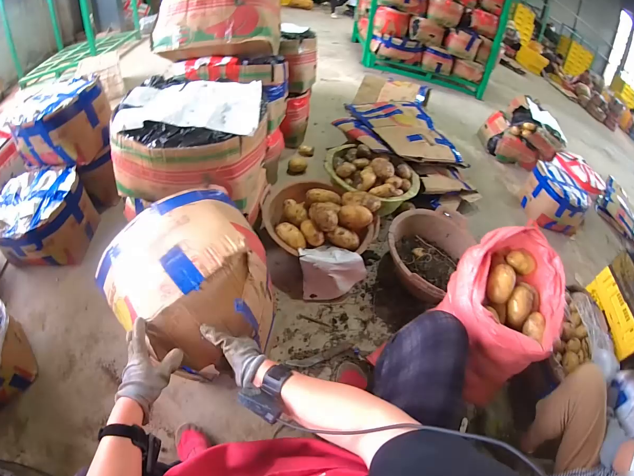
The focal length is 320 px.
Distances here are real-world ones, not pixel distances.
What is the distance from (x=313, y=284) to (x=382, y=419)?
70.4 centimetres

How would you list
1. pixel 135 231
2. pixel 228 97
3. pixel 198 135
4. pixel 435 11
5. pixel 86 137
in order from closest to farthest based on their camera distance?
pixel 135 231 < pixel 198 135 < pixel 228 97 < pixel 86 137 < pixel 435 11

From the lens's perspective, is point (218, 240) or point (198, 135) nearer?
point (218, 240)

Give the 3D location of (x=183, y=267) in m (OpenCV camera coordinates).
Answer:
(-0.247, 0.053, 0.561)

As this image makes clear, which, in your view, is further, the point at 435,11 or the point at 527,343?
the point at 435,11

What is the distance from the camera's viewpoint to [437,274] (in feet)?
3.71

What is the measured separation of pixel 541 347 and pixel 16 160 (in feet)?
7.08

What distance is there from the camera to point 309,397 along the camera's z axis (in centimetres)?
43.6

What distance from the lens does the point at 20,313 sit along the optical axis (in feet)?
2.73

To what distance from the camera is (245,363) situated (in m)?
0.49

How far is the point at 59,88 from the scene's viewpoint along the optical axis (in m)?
0.96

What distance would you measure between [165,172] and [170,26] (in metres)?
0.64

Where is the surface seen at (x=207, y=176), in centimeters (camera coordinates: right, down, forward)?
(-26.7, -15.5, 75.8)

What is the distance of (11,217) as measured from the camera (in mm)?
822

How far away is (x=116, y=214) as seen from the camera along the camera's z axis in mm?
1122

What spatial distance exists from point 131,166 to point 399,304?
95.7cm

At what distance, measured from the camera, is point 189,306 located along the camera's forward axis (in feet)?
1.77

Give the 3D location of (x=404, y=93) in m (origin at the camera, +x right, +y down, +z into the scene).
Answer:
(0.596, -0.953, 1.931)

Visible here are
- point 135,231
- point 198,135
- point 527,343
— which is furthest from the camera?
point 198,135

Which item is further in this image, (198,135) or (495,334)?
(198,135)

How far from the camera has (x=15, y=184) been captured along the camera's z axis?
924 mm

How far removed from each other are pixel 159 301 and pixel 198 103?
54.4cm

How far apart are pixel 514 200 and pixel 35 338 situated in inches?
96.84
